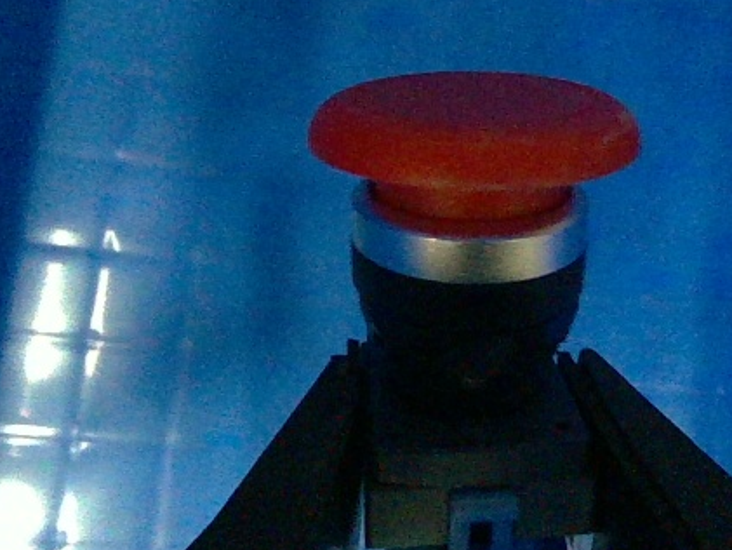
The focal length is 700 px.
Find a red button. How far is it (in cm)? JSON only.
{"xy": [454, 145], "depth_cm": 7.0}
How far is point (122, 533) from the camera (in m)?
0.175
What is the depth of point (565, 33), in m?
0.213
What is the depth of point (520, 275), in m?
0.078
